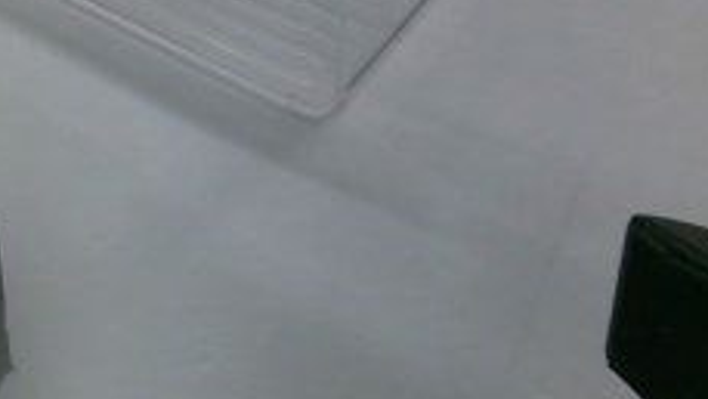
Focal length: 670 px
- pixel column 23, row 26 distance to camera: 9.0 inches
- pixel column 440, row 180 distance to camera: 7.9 inches
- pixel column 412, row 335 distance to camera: 6.8 inches
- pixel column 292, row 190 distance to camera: 7.7 inches
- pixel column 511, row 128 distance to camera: 8.4 inches
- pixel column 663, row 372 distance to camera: 3.6 inches
